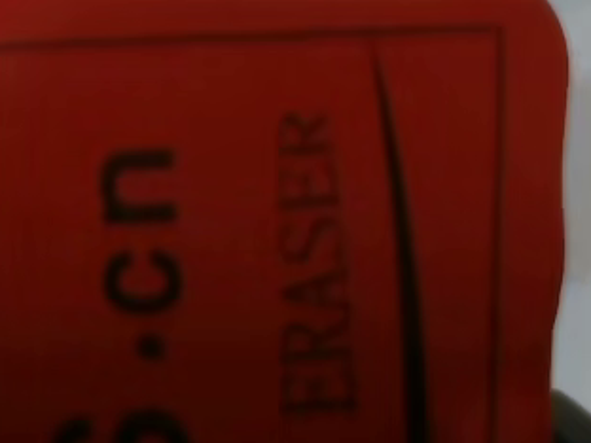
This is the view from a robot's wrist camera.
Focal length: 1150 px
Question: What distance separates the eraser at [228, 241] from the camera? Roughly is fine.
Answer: roughly 4 in

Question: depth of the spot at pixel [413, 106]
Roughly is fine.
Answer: roughly 4 in

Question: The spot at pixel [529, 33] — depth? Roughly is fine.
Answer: roughly 4 in

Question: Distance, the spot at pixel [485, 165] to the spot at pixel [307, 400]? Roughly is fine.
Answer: roughly 1 in

